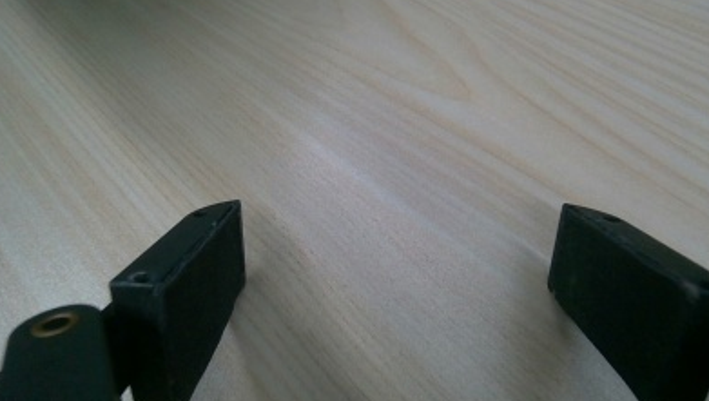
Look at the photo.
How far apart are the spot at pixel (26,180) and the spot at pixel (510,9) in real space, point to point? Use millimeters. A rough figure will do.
180 millimeters
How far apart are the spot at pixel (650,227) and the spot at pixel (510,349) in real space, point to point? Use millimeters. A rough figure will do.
56 millimeters
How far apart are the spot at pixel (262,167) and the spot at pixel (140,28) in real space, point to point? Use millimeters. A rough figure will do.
84 millimeters
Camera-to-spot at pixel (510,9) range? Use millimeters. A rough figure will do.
154 millimeters
